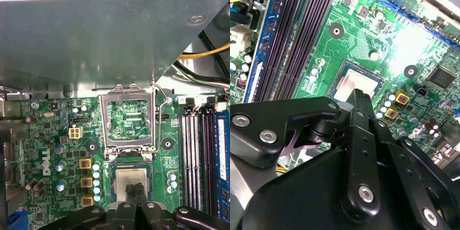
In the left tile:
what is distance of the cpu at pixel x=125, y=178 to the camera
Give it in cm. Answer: I'd say 18.1cm.
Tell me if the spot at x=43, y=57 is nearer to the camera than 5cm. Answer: nope
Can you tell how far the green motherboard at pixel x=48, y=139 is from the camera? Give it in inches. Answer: 7.6in, roughly.
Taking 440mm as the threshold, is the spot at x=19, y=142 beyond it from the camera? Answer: nope
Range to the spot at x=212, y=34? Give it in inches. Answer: I'd estimate 7.8in.
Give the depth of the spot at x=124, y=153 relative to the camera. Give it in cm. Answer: Looks like 18.6cm.
